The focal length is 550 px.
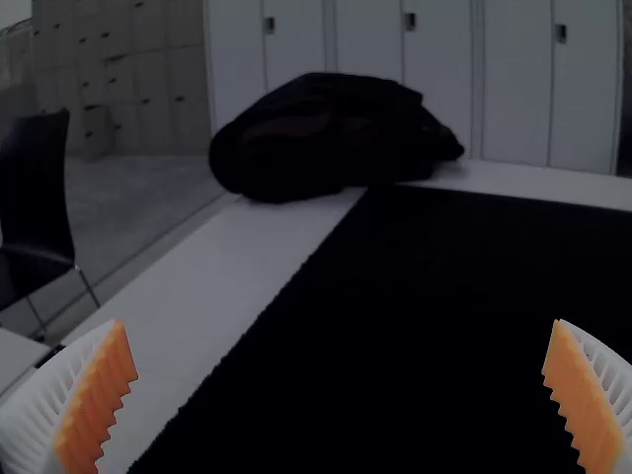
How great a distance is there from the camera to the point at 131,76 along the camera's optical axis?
404.4cm

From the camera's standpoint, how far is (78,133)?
4414 mm

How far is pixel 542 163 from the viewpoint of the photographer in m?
3.50

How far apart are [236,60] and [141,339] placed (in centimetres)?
363.4

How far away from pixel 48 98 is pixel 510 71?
4145mm

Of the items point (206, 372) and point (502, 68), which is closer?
point (206, 372)

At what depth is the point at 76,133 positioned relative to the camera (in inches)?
174.29

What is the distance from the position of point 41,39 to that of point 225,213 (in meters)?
4.75

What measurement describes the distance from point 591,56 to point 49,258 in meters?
3.27

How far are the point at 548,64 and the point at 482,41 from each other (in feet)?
1.54

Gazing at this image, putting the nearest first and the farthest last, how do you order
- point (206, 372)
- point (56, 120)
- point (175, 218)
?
point (206, 372), point (56, 120), point (175, 218)

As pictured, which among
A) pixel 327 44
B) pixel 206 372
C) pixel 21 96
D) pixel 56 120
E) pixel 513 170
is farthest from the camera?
pixel 21 96

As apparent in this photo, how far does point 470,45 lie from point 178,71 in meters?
2.24

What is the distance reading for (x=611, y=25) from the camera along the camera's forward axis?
289.9cm

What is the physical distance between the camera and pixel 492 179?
3.288 ft

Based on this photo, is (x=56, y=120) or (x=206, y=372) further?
(x=56, y=120)

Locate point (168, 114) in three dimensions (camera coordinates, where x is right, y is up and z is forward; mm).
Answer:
(-1436, 1080, 4114)

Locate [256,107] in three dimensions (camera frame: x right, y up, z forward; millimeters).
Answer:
(-168, 265, 995)

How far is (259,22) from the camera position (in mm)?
3616

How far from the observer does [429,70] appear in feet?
11.37

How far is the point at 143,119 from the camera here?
13.766ft

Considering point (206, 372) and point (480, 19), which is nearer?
point (206, 372)

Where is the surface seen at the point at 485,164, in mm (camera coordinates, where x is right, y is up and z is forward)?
(294, 172, 1097)
